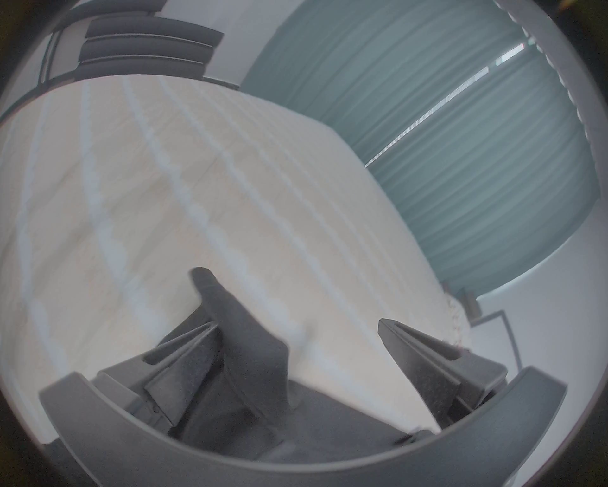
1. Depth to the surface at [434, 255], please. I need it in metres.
1.221
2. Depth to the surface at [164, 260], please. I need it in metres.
0.097
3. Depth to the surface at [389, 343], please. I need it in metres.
0.074
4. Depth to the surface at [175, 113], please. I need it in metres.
0.159
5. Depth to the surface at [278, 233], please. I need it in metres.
0.184
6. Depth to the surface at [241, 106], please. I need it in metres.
0.295
